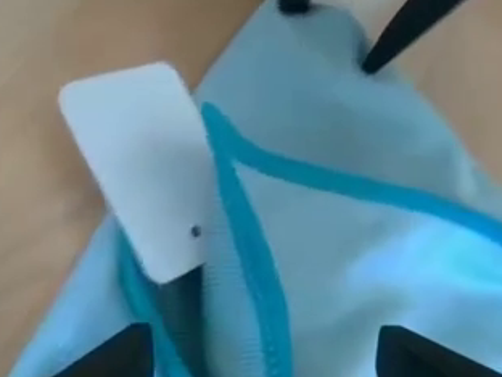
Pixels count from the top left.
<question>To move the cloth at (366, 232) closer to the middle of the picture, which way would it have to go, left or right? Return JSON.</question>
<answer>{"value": "left"}</answer>
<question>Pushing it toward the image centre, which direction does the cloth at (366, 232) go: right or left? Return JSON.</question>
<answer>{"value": "left"}</answer>
